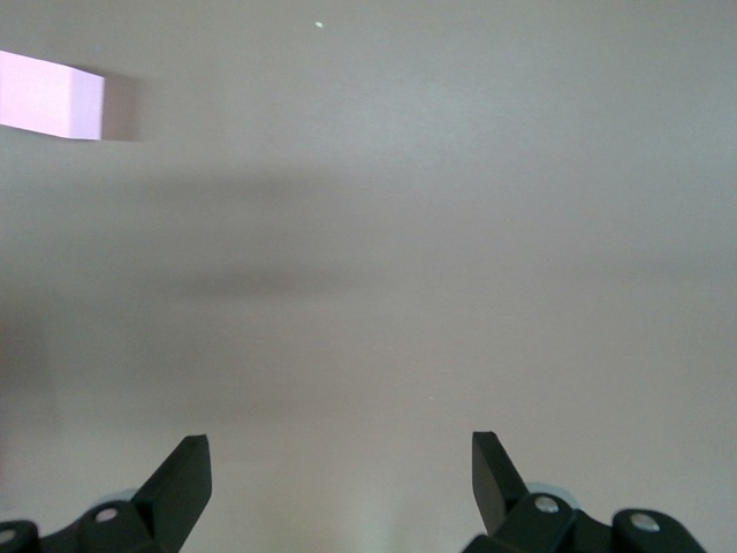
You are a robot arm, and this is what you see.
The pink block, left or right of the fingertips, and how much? Left: 10.8 inches
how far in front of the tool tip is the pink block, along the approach About 10.1 inches
